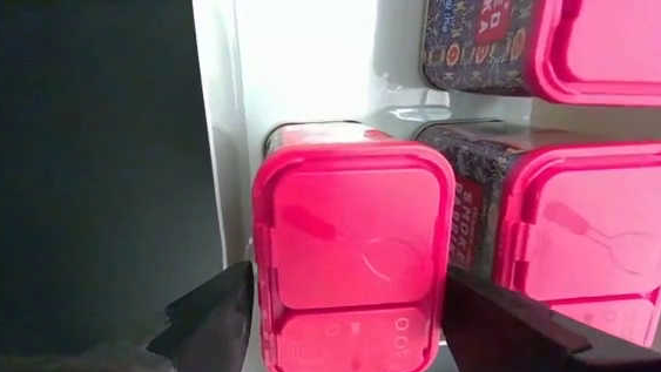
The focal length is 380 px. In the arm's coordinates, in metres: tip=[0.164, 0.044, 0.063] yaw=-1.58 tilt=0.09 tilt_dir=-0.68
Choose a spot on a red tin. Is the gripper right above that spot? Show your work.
Red tin: at (352, 264)
Spot straight below the gripper: (347, 280)
Offset right in the picture ≈ -0.002 m
Offset up in the picture ≈ 0.013 m
Picture right, in the arm's axes = (cos(yaw), sin(yaw)) = (cos(-1.58), sin(-1.58)) = (-0.009, -1.000)
Picture up, in the arm's axes = (-sin(yaw), cos(yaw)) = (1.000, -0.009)
Move = offset right * picture right + offset up * picture up = -0.002 * (-0.009, -1.000) + 0.013 * (1.000, -0.009) = (0.013, 0.002) m
New position = tip + move = (0.164, 0.044) + (0.013, 0.002) = (0.177, 0.046) m
Length of the move = sqrt(0.013^2 + 0.002^2) = 0.013 m
Lined up (within 0.02 m)? 0.013 < 0.02, so yes
